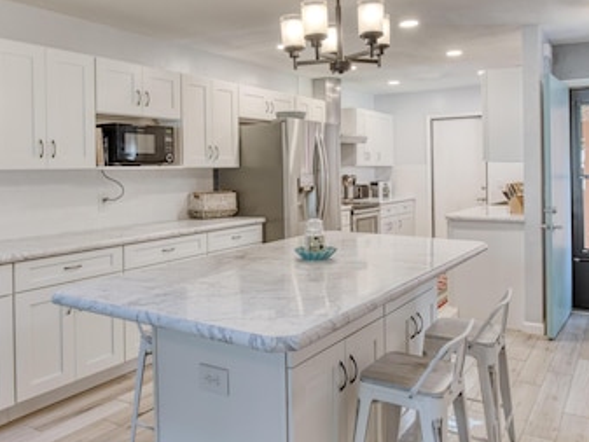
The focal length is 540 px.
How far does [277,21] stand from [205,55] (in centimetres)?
118

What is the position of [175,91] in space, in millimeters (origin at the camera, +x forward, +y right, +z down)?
(4166, -921, -1013)

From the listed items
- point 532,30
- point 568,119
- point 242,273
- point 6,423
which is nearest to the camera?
point 242,273

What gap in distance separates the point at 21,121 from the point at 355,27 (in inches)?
93.5

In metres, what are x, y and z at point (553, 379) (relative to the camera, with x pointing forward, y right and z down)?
(3.43, 1.61, 0.98)

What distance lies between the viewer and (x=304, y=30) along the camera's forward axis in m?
2.13

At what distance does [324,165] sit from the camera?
512 centimetres

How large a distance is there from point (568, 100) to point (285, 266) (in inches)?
144

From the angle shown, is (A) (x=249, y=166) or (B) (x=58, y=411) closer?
(B) (x=58, y=411)

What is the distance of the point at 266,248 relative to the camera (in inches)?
115

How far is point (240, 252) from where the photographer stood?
2789 mm

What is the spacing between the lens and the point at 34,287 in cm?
302

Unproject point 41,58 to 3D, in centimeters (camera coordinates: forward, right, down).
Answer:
(325, -153, -99)

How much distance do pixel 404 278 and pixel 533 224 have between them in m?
2.57

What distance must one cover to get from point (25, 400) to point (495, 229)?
139 inches

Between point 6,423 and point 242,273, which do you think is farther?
point 6,423

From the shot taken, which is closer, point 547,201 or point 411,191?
point 547,201

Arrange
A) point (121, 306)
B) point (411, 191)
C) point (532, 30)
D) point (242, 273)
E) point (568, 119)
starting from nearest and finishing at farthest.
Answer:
point (121, 306), point (242, 273), point (532, 30), point (568, 119), point (411, 191)

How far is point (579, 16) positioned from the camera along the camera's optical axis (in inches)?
148

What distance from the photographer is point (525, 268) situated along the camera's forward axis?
14.1 feet

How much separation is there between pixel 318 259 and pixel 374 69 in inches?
152

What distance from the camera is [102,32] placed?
3962 millimetres

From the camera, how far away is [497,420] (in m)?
2.34
